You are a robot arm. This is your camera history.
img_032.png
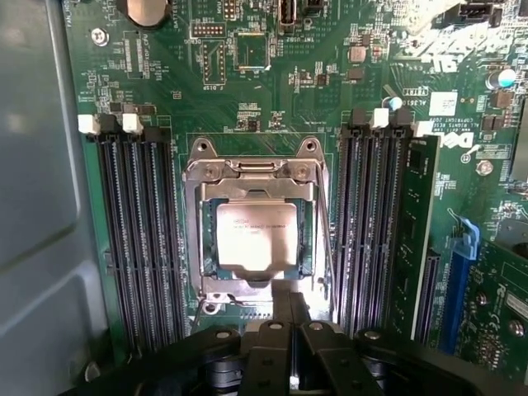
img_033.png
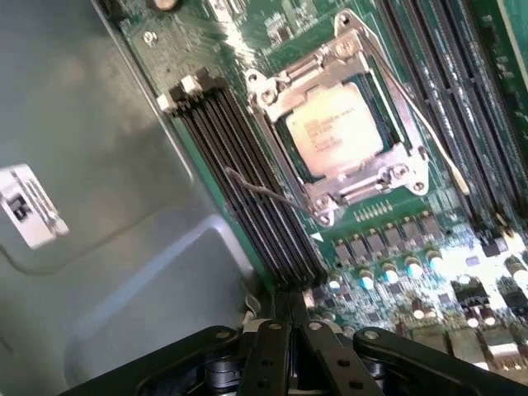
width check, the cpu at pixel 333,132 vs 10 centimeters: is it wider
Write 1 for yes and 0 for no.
0
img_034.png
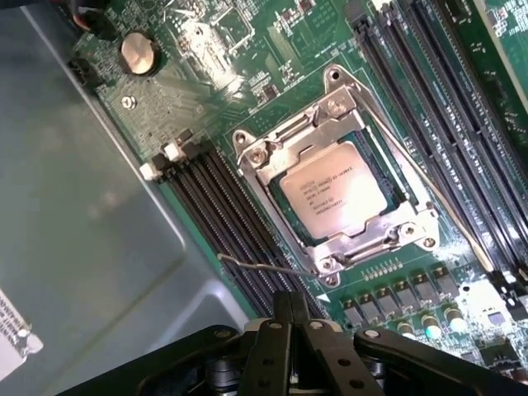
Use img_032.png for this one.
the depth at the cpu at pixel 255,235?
17.3 centimeters
